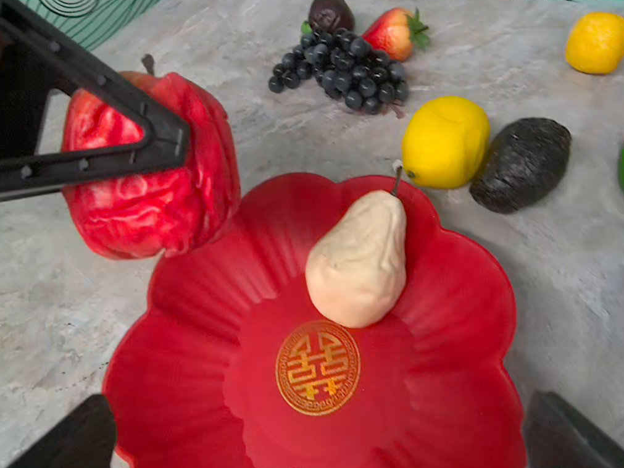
1. Which one is closer up, the red apple at column 152, row 179 or the beige pear at column 358, row 262?
The red apple
2. Can I get the width of the beige pear at column 358, row 262? A rough figure will do.
Roughly 0.08 meters
